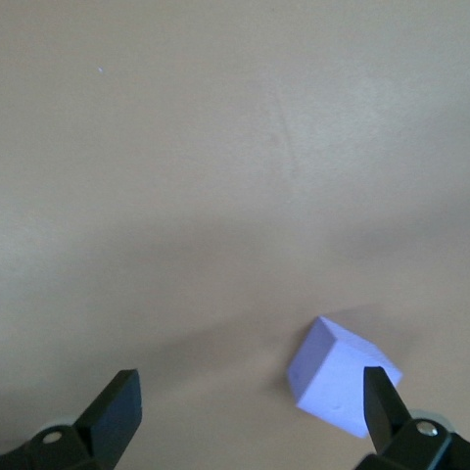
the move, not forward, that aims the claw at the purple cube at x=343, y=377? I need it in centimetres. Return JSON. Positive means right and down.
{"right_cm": 6.1, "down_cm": 5.9}
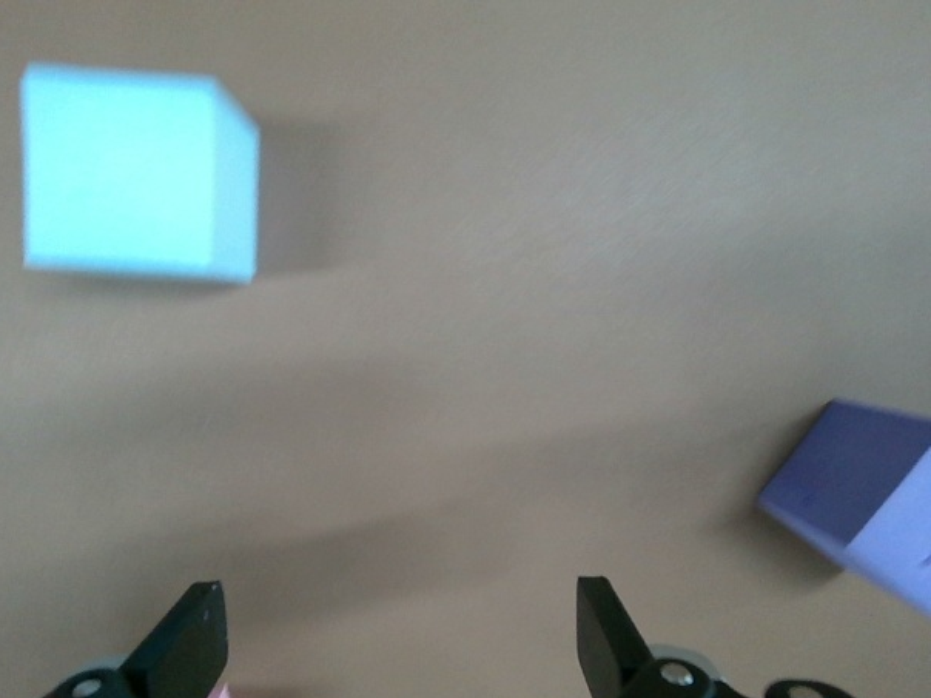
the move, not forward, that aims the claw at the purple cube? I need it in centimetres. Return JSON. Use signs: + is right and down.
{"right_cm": 17.2, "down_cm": -0.3}
